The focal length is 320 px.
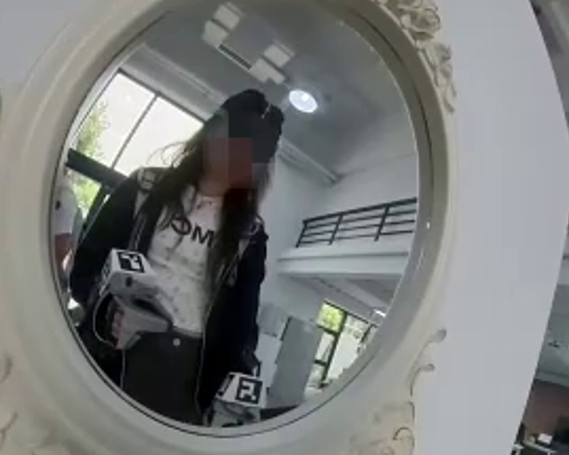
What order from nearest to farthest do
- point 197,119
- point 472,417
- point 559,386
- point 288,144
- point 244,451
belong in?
1. point 244,451
2. point 197,119
3. point 288,144
4. point 472,417
5. point 559,386

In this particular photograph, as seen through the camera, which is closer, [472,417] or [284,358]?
[284,358]

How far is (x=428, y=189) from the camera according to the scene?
1.622ft

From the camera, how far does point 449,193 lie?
18.64 inches

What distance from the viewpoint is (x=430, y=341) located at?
1.423 ft

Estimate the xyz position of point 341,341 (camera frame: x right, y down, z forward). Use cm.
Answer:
(7.1, 15.1, 41.2)

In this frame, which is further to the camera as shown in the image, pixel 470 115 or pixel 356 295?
pixel 470 115

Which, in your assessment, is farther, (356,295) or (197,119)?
(356,295)

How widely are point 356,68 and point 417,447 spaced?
1.963 feet

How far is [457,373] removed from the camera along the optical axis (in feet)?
1.542

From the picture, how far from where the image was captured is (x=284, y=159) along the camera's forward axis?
416 mm

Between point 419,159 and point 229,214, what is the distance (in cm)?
31.3

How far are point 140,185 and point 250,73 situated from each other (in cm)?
17.9

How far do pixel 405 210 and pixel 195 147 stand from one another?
11.97 inches

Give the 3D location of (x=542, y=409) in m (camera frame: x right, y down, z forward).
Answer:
(4.040, 2.742, 3.362)

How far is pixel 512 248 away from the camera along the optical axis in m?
0.609

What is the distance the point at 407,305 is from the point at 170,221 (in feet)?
1.067

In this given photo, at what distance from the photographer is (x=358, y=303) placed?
43.4cm

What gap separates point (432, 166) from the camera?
19.45 inches

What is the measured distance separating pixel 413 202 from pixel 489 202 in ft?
0.643

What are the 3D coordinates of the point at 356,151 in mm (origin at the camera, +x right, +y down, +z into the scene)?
(94, -109, 461)

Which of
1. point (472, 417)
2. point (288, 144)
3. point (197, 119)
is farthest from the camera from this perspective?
point (472, 417)

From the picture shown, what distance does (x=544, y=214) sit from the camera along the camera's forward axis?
0.733m
